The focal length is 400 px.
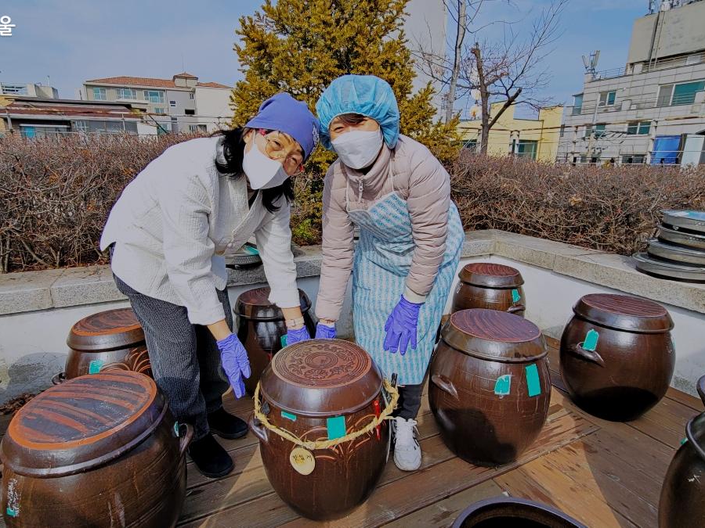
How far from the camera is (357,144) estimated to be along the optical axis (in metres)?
1.75

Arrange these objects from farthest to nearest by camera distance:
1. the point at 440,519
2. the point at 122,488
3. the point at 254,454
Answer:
1. the point at 254,454
2. the point at 440,519
3. the point at 122,488

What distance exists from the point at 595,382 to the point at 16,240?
4.33m

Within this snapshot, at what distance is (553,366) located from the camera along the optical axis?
3.52 m

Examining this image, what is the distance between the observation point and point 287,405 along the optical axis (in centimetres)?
155

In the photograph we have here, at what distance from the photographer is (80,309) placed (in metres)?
2.69

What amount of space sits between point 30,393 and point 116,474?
201 centimetres

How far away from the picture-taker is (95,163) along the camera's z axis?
11.1 feet

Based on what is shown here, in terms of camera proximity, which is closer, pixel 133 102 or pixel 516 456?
pixel 516 456

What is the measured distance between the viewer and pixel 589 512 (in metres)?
1.99

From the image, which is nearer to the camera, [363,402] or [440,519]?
[363,402]

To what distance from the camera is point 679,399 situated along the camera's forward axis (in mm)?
3051

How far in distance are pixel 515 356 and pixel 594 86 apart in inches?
1212

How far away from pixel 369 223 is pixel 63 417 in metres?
1.52

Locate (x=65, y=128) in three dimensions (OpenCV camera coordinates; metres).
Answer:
(-10.81, -5.09, 14.28)

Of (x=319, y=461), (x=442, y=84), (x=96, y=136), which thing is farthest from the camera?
(x=442, y=84)

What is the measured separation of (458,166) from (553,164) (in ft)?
11.1

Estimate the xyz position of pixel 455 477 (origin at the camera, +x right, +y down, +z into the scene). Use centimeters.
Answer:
(55, 115, 216)

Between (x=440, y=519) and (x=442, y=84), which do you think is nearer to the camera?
(x=440, y=519)

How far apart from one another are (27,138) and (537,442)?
210 inches

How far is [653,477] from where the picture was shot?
2239mm

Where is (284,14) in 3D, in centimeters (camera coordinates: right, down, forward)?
(-67, -243, 381)

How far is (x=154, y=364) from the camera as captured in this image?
1.94 meters
